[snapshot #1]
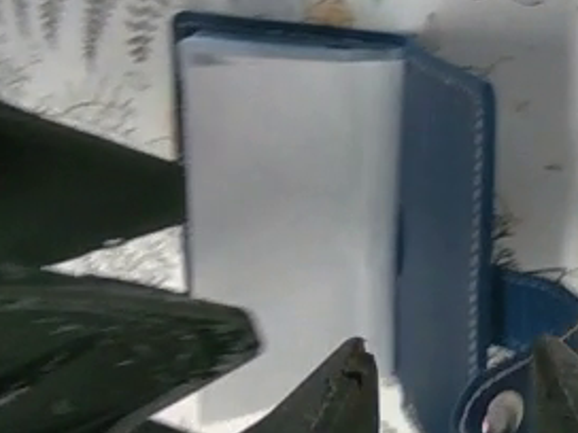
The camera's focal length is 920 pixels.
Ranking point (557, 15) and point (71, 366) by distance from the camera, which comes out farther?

point (557, 15)

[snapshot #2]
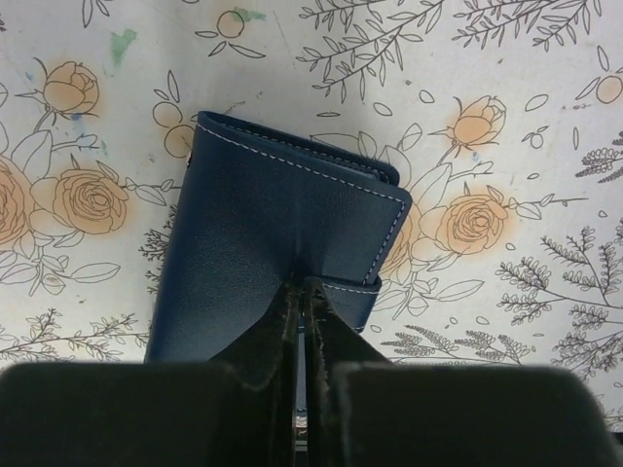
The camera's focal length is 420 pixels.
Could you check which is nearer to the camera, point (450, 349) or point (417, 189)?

point (417, 189)

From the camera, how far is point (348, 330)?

9.6 centimeters

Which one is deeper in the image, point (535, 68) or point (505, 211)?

point (505, 211)

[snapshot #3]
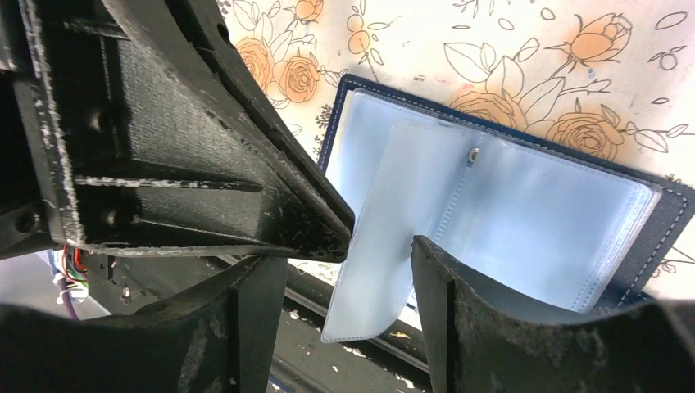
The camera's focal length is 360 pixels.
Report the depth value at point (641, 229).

13.5 centimeters

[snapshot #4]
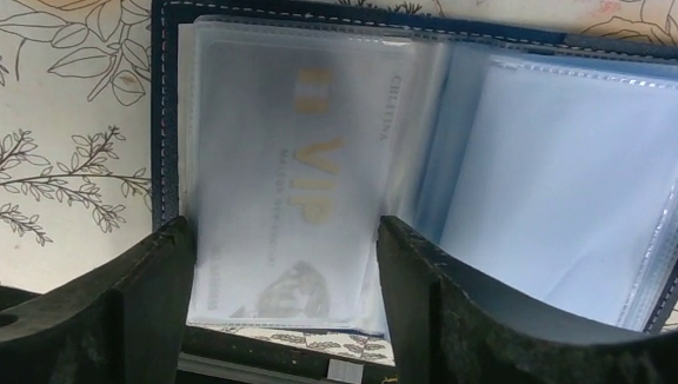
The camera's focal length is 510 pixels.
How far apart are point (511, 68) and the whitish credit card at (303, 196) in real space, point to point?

6.0 centimeters

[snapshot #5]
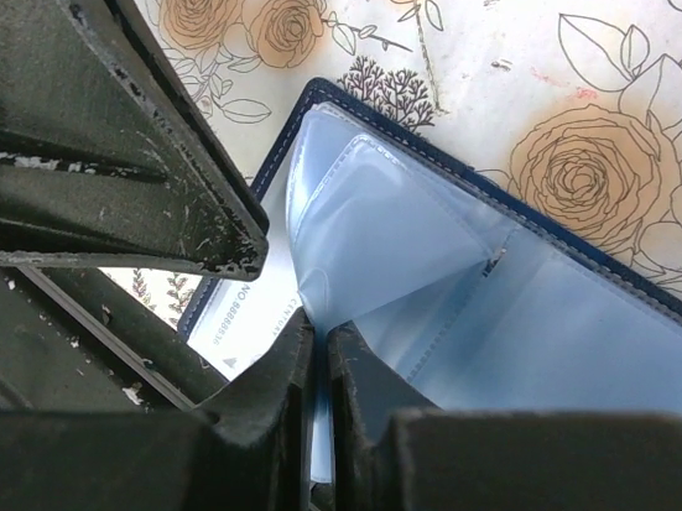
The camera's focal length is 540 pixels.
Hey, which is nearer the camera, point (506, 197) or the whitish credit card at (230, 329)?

point (506, 197)

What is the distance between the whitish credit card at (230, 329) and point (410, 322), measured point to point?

7.4 centimeters

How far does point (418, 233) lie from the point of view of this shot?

13.1 centimeters

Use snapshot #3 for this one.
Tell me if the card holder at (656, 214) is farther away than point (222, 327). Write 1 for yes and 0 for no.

1

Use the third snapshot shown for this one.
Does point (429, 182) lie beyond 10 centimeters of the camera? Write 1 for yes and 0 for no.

1

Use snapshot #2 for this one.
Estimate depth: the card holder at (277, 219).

14.5 centimeters

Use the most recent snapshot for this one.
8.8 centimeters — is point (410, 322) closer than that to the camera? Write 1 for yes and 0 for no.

0

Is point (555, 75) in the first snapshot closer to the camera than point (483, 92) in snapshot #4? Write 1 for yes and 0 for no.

0

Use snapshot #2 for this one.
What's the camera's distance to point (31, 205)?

15.4 centimeters

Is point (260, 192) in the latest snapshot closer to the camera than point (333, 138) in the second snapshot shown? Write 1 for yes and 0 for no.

0

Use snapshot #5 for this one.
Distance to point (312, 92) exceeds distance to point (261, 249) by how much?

3.7 centimeters

